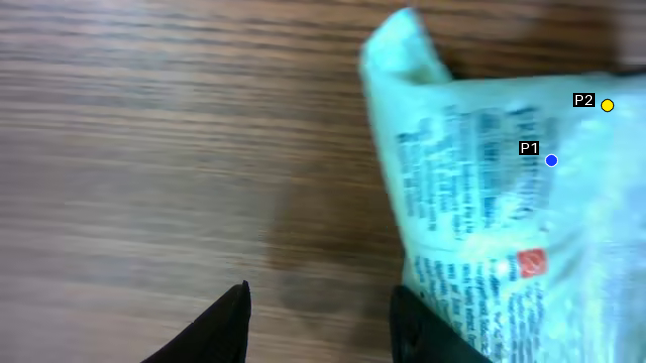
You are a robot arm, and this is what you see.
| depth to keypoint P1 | 7.8 cm |
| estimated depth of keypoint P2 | 7.5 cm |
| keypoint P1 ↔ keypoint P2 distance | 1.7 cm |
